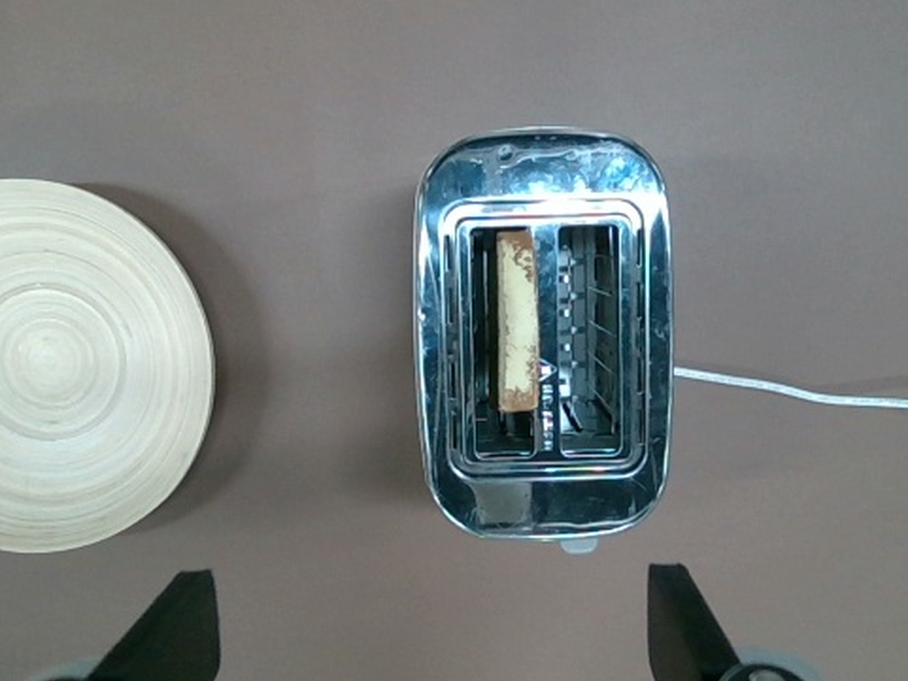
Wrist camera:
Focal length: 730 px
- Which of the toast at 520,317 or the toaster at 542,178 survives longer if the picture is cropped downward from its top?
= the toast
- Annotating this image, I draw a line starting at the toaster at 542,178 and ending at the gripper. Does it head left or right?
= left
